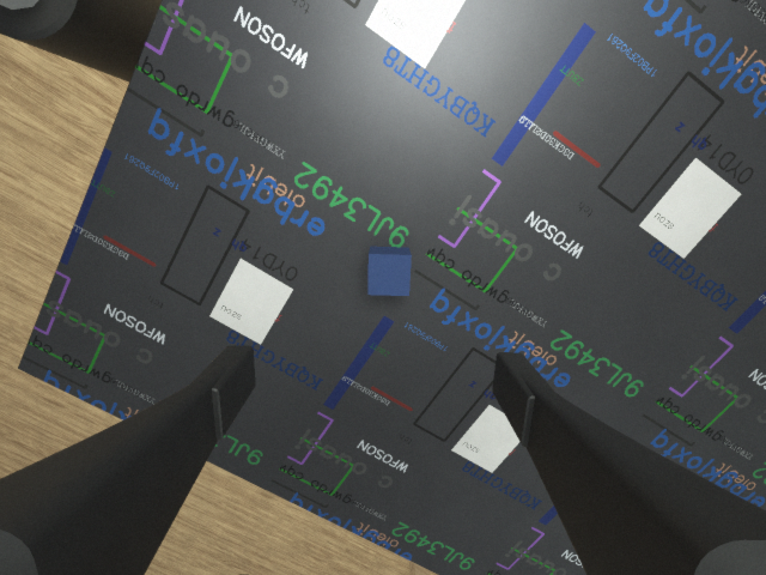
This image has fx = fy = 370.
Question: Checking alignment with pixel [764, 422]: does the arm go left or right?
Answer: right

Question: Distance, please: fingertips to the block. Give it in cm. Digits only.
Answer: 14.1

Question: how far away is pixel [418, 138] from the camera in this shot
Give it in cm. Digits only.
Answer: 28.4

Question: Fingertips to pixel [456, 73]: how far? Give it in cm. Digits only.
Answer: 23.5

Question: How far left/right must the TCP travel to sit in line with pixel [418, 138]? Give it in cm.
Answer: 3.2 right

